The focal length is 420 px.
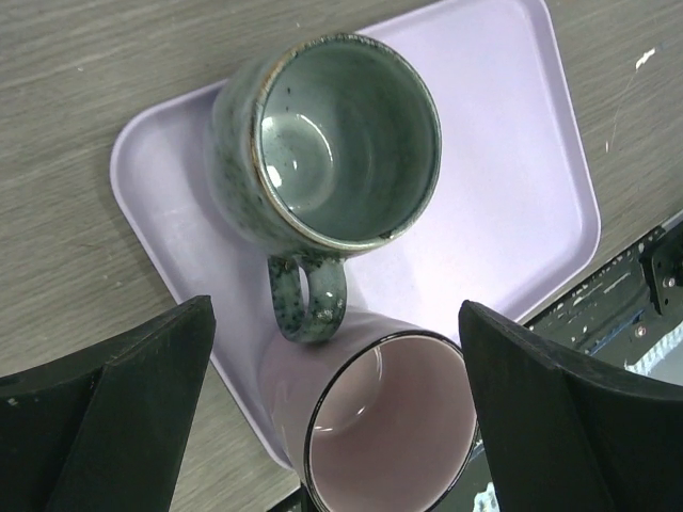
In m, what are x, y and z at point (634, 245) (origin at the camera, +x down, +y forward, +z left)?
(-0.011, 0.385, -0.272)

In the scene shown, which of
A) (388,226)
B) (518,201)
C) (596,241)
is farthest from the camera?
(596,241)

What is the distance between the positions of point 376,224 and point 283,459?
0.499 ft

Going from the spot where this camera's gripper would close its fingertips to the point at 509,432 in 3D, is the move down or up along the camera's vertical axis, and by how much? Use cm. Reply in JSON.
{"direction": "down", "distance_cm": 2.7}

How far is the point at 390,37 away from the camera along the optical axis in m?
0.253

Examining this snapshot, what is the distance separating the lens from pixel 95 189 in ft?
0.646

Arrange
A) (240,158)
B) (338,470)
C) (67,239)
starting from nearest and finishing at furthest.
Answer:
(240,158)
(67,239)
(338,470)

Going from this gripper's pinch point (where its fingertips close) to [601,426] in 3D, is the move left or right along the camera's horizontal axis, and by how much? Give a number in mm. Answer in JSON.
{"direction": "right", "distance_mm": 45}

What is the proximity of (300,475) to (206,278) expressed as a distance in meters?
0.108

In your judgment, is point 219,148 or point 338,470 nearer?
point 219,148

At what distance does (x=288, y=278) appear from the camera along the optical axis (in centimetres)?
21.2

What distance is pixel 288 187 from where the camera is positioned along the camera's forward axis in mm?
223

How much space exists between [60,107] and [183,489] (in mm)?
204

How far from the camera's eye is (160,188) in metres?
0.207

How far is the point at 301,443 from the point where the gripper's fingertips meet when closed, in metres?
0.058

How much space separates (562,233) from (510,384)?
275mm

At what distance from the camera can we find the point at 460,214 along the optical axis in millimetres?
291

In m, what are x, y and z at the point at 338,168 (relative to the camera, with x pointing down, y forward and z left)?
(-0.050, 0.231, 0.002)

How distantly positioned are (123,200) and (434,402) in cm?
18.2

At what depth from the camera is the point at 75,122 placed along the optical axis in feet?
0.626

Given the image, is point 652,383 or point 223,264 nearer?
point 652,383

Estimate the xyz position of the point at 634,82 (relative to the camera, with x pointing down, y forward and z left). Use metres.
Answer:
(-0.154, 0.362, -0.256)

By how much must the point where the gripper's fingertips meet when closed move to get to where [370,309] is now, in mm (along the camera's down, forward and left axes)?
(16, 116, -21)

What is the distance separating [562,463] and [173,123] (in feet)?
0.677

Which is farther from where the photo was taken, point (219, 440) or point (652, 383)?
point (219, 440)

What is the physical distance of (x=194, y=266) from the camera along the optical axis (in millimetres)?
218

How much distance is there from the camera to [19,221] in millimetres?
185
